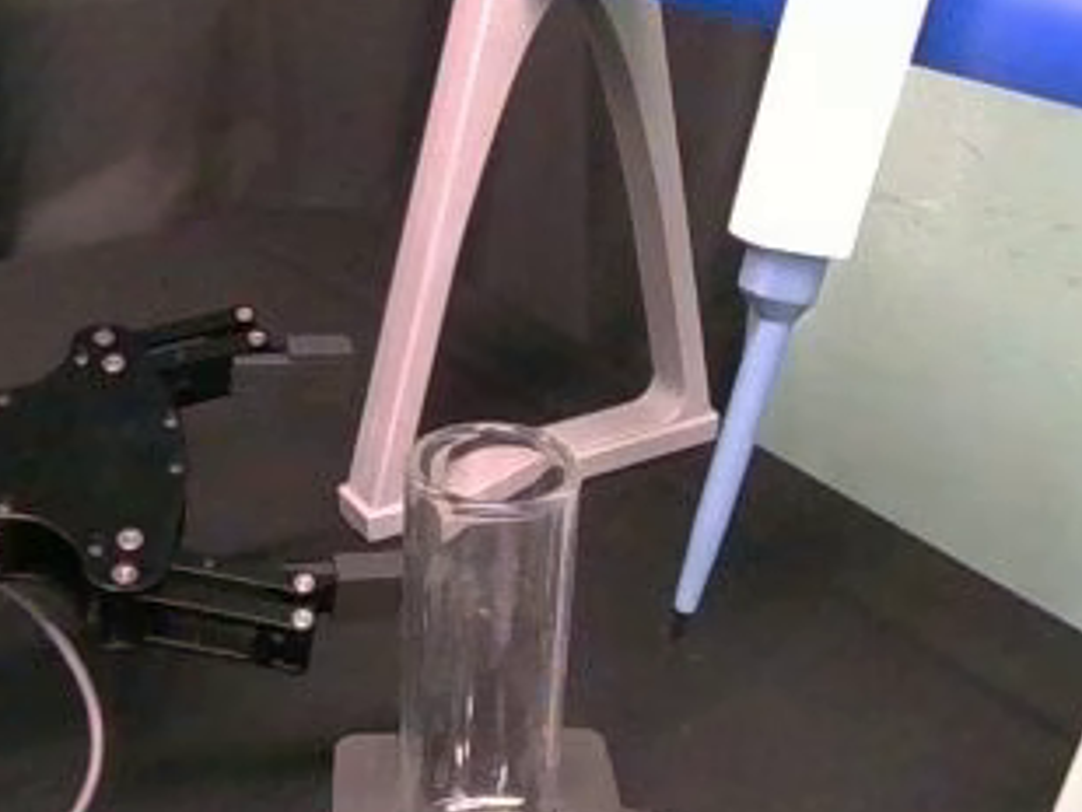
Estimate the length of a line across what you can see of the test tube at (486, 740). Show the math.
Physical size ≈ 1.6 cm
Edges: (400, 739), (557, 741)
Size in the image = √((557 - 400)² + (741 - 739)²) = 157 px
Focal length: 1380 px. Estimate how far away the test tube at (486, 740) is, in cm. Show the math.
Distance = focal length × physical size / size in the image = 1380 × 1.6 / 157 = 14.1 cm
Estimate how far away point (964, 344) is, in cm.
84.3
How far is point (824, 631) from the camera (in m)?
0.466
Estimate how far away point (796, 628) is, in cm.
46.9
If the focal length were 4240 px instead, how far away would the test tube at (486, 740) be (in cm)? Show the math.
Distance = focal length × physical size / size in the image = 4240 × 1.6 / 157 = 43.2 cm
